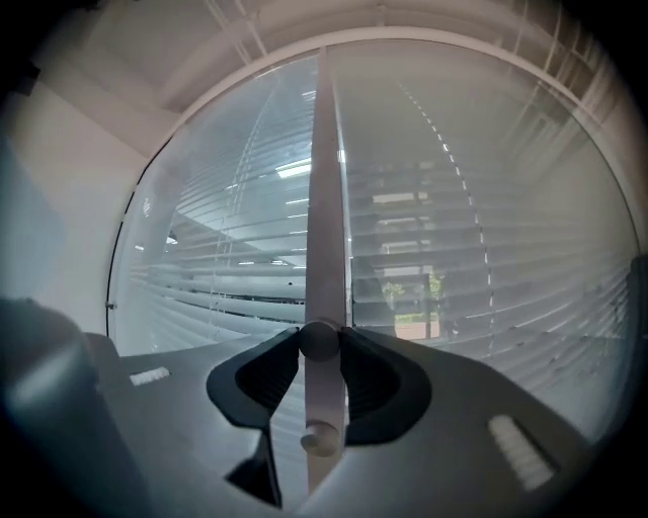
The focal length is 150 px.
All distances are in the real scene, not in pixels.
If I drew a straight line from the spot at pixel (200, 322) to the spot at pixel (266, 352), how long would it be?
Close to 20.9 centimeters.
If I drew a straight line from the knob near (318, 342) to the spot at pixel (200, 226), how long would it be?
Close to 29.0 centimeters.
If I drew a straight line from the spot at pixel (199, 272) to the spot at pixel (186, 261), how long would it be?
Close to 5.9 centimeters.
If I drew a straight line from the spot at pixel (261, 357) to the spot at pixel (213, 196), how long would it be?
Close to 30.6 centimeters.
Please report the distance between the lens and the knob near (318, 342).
Close to 10.0 centimeters.
